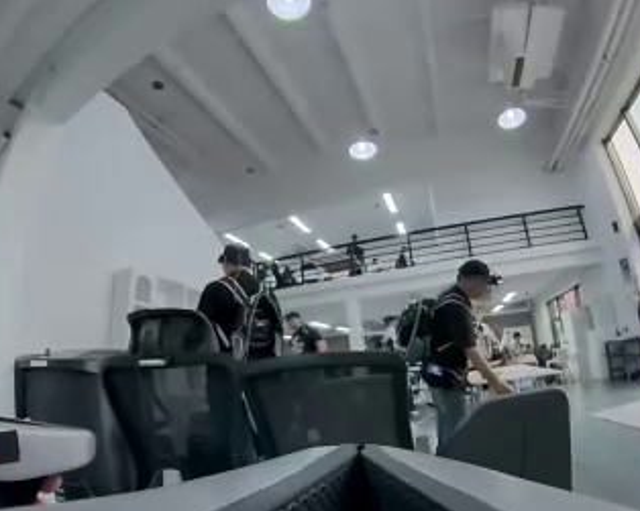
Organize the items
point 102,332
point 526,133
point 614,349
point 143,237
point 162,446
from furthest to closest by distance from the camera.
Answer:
point 526,133, point 614,349, point 143,237, point 102,332, point 162,446

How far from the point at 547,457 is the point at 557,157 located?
607.9cm

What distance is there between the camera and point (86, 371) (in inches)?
43.39

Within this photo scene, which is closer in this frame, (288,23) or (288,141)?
(288,23)

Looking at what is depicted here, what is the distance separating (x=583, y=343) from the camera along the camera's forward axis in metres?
4.10

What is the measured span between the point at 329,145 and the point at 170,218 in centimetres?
382.8

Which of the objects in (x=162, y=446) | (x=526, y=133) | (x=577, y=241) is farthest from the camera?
(x=526, y=133)

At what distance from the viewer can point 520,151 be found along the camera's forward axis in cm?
524.2

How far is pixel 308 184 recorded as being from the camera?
6221 millimetres

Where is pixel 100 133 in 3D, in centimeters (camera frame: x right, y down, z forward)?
(-201.8, -114.3, 254.7)

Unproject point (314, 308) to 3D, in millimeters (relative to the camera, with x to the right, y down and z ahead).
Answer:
(-113, 1042, 6053)

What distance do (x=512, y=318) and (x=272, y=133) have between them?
5.90m

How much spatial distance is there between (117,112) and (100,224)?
3.821 feet

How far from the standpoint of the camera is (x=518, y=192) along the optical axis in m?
5.11

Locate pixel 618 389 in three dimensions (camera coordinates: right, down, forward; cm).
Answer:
(390.5, 170.6, 270.0)

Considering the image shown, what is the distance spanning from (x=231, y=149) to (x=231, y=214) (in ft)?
4.44

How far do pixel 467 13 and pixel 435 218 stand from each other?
135.47 inches

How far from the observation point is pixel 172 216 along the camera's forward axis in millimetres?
3227

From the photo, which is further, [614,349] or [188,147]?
[188,147]

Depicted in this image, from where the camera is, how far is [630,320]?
3.25 meters

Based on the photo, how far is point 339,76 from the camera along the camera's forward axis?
4713 millimetres

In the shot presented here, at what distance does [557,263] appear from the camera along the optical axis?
447.1 centimetres

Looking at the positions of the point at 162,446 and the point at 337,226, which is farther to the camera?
the point at 337,226
